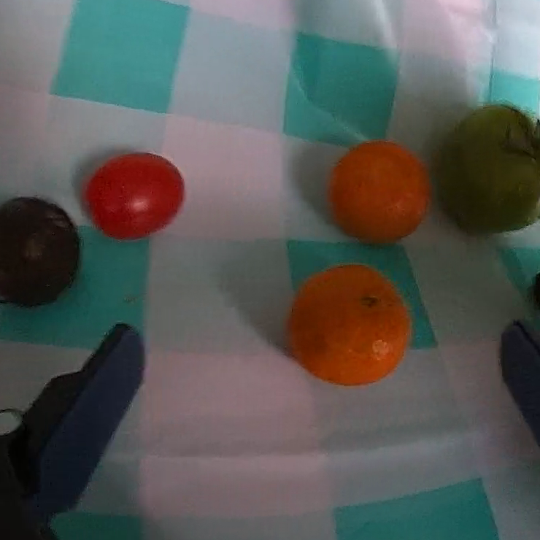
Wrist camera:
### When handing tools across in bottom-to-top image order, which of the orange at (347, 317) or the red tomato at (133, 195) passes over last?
The red tomato

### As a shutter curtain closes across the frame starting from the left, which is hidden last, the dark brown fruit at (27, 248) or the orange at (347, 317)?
The orange

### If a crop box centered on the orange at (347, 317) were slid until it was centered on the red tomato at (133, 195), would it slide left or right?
Left

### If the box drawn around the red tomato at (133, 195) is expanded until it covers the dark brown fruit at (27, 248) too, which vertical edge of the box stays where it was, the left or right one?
Right

